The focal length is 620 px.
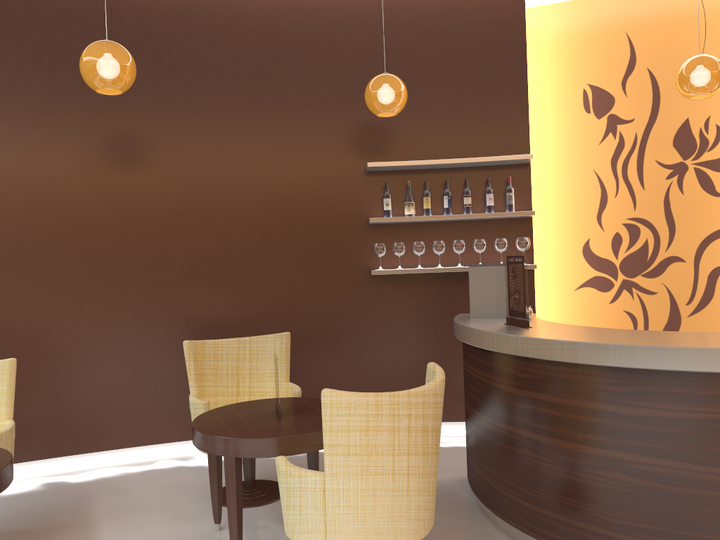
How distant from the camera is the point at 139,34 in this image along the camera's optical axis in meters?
4.89

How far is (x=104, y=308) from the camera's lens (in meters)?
4.81

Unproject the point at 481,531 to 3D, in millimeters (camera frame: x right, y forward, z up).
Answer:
(658, 3385, -1422)

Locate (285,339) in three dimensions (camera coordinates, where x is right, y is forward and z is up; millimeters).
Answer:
(-520, 4333, -486)

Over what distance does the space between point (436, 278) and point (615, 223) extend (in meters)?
1.77

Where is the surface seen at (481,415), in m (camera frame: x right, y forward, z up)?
(0.68, 3.50, -0.82)

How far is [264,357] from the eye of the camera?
173 inches

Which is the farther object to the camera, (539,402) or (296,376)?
(296,376)

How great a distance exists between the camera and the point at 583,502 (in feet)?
9.38

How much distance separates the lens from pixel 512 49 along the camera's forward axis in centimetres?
514

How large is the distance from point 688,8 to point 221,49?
399cm

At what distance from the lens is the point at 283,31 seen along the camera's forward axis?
203 inches

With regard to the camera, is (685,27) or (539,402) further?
(685,27)

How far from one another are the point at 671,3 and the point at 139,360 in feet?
17.7

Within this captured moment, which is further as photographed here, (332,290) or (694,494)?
(332,290)

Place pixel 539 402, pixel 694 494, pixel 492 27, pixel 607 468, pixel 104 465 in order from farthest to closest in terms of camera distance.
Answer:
pixel 492 27 > pixel 104 465 > pixel 539 402 > pixel 607 468 > pixel 694 494

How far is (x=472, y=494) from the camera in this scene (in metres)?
3.92

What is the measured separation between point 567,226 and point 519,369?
3.02 metres

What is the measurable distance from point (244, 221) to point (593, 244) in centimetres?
315

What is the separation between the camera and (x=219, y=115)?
506 centimetres

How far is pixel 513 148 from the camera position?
5.15m

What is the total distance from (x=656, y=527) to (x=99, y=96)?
460cm

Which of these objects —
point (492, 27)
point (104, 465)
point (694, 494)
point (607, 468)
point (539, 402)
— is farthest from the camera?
point (492, 27)
